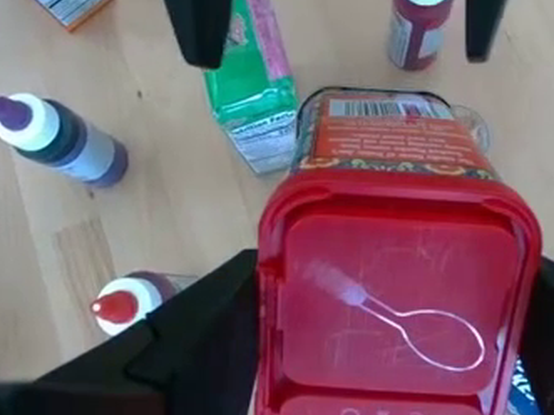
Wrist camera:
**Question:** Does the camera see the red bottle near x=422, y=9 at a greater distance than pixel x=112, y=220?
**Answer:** no

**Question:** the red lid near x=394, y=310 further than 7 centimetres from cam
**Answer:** yes

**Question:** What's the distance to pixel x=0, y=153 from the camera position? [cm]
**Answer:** 39.7 centimetres

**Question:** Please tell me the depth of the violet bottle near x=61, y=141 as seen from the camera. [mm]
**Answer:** 304 millimetres

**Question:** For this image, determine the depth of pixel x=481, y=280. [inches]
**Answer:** 3.4 inches

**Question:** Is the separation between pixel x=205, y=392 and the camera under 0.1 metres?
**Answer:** yes

